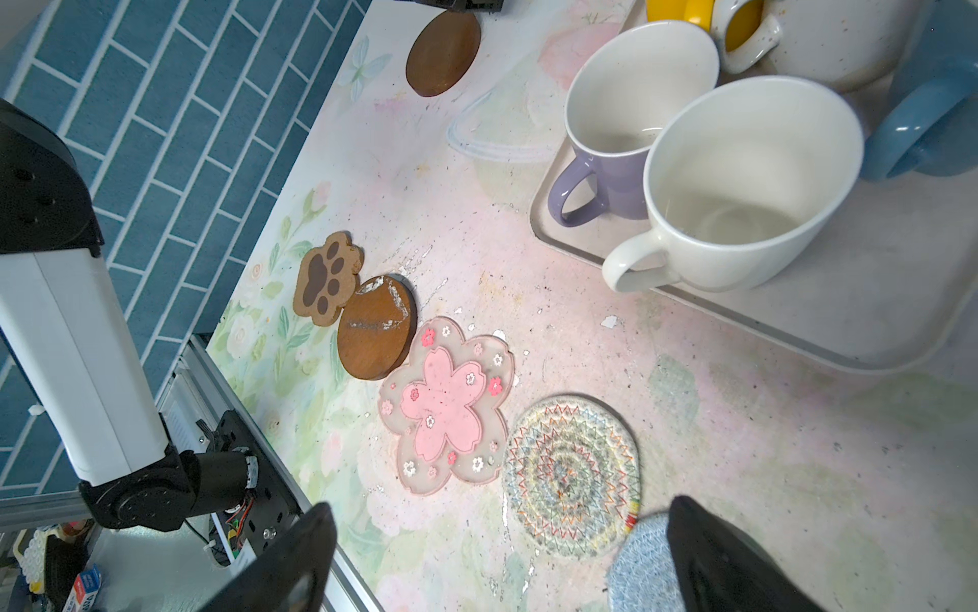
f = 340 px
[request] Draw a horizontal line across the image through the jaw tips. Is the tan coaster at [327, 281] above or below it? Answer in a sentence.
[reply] The tan coaster at [327, 281] appears above the jaw tips in the image.
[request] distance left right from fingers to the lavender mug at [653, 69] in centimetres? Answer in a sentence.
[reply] Measured sideways from the fingers, the position of the lavender mug at [653, 69] is 10.8cm right.
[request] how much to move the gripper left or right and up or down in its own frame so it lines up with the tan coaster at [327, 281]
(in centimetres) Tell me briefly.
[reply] Move the gripper 21.4cm left and 7.1cm down.
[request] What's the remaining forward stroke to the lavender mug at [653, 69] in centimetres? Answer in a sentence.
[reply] For the fingertips to be even with the lavender mug at [653, 69], the arm must advance 21.5cm.
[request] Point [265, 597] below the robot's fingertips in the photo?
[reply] Yes.
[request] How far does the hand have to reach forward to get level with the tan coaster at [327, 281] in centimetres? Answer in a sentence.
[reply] Along the gripper's pointing direction, the tan coaster at [327, 281] lies ahead of the fingertips by 35.8cm.
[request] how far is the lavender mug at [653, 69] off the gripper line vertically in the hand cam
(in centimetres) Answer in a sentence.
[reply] Seen from the wrist camera, the lavender mug at [653, 69] sits off the gripper axis vertically, at 12.5cm up.
